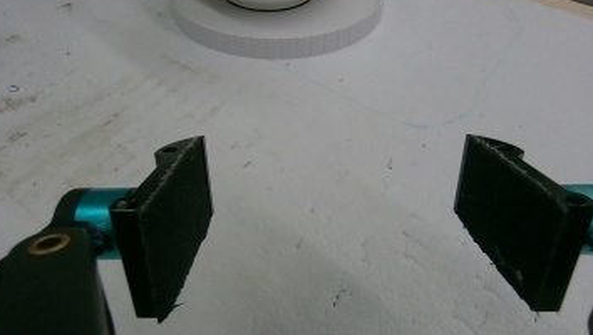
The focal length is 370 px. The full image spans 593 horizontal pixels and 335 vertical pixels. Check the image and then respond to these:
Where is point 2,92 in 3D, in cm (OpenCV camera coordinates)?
(-17.6, -4.5, 22.2)

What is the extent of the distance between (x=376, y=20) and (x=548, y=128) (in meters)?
0.14

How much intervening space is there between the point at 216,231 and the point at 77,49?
182 mm

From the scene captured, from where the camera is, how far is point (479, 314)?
0.14 metres

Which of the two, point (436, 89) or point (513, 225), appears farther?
point (436, 89)

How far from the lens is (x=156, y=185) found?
0.273 ft

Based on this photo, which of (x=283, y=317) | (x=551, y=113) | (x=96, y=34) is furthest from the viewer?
(x=96, y=34)

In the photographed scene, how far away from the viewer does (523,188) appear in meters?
0.08

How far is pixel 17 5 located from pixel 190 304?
11.48 inches

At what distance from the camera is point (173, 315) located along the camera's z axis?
0.451ft

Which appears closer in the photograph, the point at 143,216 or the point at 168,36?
the point at 143,216

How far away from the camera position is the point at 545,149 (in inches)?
7.56

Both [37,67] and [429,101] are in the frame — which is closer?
[429,101]

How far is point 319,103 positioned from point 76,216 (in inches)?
6.19

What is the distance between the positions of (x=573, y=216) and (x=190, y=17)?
0.25 m

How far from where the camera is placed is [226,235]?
160 millimetres

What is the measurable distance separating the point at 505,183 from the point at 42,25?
1.043 feet

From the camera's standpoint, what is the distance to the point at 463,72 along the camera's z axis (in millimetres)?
236

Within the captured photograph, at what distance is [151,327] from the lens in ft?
0.44

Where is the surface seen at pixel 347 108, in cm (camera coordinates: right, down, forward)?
(3.0, -3.5, 21.4)

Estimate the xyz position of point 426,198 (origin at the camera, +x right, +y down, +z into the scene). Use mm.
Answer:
(62, 15, 172)

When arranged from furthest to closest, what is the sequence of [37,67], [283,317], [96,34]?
[96,34], [37,67], [283,317]

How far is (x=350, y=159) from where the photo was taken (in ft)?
0.62
